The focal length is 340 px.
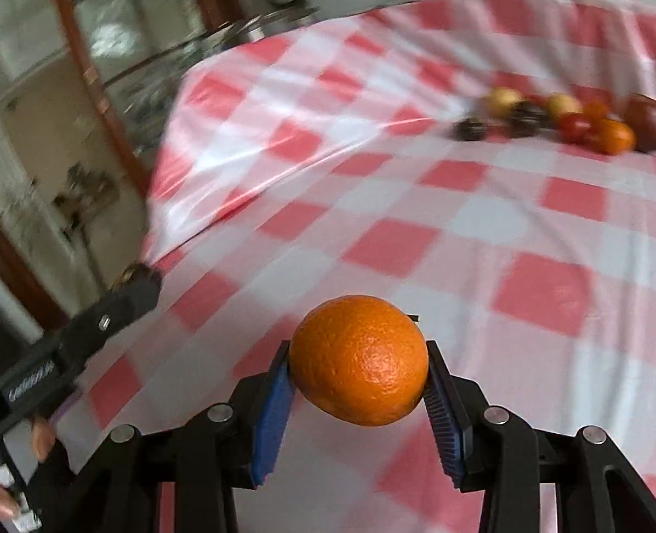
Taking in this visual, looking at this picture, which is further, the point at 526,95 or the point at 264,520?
the point at 526,95

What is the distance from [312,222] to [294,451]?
20.0 cm

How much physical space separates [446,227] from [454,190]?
5.6cm

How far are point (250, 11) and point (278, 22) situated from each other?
0.607m

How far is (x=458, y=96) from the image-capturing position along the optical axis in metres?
0.406

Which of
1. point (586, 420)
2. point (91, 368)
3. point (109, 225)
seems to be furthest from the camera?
point (109, 225)

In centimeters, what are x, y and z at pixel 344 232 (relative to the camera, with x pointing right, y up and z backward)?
(1.3, 2.7, -27.4)

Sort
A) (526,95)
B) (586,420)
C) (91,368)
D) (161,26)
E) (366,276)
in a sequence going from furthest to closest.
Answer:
1. (161,26)
2. (526,95)
3. (91,368)
4. (366,276)
5. (586,420)

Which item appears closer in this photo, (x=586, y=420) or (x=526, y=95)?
(x=586, y=420)

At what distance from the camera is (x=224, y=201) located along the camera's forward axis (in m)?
0.358

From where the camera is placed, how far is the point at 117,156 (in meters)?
1.277

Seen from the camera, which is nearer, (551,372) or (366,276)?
(551,372)

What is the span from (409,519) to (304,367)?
0.084 meters

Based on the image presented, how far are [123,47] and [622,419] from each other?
1.837 m

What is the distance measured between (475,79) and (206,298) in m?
0.435

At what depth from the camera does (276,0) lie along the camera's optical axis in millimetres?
1029

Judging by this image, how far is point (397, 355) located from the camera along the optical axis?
0.094 meters

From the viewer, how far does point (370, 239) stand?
0.255m

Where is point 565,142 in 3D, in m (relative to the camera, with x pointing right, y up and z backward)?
(0.255, 0.137, -0.284)

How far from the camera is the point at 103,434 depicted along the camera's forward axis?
190mm

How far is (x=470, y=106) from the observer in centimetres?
40.2

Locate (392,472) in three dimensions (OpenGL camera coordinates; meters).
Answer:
(0.026, -0.090, -0.126)

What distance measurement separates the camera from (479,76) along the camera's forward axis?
381 mm
